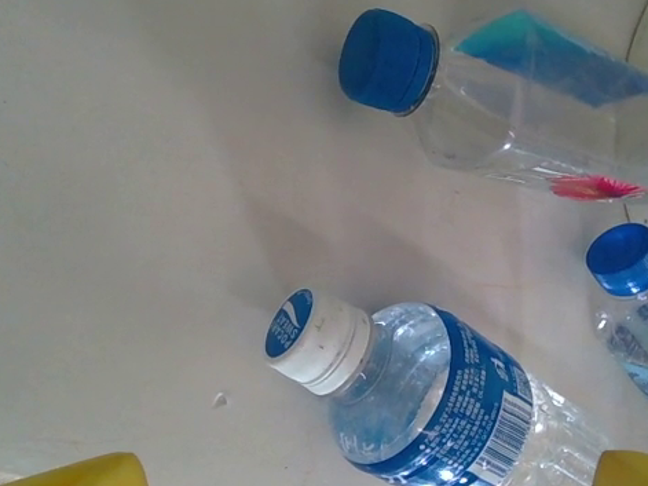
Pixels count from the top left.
In a pixel editor, which arrow, right or left, would you hold to drag a marker placed on the Pocari Sweat bottle at column 436, row 413 over to the white cap at column 318, row 342?

Left

If I exchange the positions of the white cap at column 318, row 342 and the Pocari Sweat bottle at column 436, row 413, which way does the Pocari Sweat bottle at column 436, row 413 travel in this photo, right or left?

Left

